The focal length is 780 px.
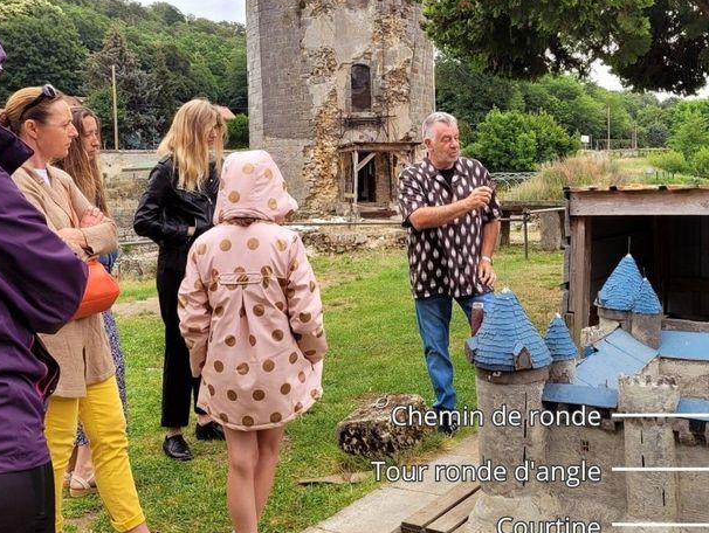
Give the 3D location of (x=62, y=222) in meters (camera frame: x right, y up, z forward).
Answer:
(-1.34, 0.20, 3.58)

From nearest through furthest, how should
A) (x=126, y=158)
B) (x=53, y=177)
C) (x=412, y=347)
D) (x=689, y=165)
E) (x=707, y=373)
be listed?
(x=53, y=177)
(x=707, y=373)
(x=412, y=347)
(x=126, y=158)
(x=689, y=165)

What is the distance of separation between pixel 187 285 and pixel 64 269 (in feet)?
4.77

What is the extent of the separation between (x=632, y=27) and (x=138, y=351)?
690 cm

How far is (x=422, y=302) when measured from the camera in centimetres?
568

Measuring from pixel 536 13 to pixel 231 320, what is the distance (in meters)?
7.19

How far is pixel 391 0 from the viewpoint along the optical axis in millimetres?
22911

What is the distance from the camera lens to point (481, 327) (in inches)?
159

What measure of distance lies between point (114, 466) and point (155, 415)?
313 cm

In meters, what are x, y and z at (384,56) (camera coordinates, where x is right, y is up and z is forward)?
(0.90, 6.36, 23.20)

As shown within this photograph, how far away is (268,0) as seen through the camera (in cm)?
2297

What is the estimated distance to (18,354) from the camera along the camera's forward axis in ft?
6.24

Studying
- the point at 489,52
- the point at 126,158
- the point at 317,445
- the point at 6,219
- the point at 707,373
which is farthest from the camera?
the point at 126,158

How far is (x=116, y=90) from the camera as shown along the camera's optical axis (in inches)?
1983

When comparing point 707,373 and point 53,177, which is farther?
point 707,373

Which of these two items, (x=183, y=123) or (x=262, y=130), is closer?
(x=183, y=123)

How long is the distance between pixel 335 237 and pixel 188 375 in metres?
17.2

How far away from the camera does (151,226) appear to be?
5.05 metres

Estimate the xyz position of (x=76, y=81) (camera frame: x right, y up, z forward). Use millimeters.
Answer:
(-20373, 13613, 56463)

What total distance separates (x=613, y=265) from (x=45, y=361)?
679 centimetres

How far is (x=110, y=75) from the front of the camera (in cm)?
5469

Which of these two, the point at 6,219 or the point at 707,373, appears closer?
the point at 6,219

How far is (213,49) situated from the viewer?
67928 mm
